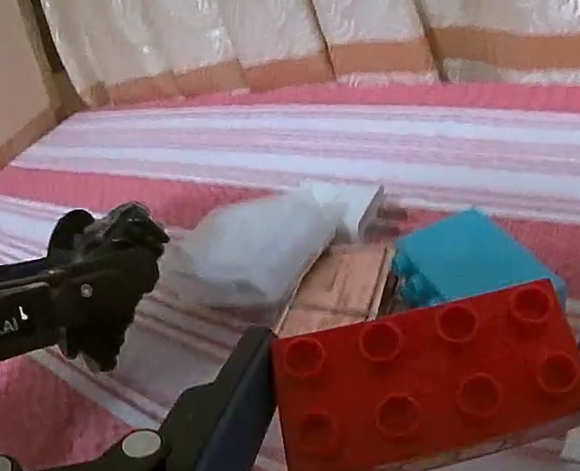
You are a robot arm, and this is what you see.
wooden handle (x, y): Can't see any wooden handle.
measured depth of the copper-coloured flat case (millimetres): 223
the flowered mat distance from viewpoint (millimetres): Flowered mat not visible.
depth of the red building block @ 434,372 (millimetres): 100
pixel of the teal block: 474,266
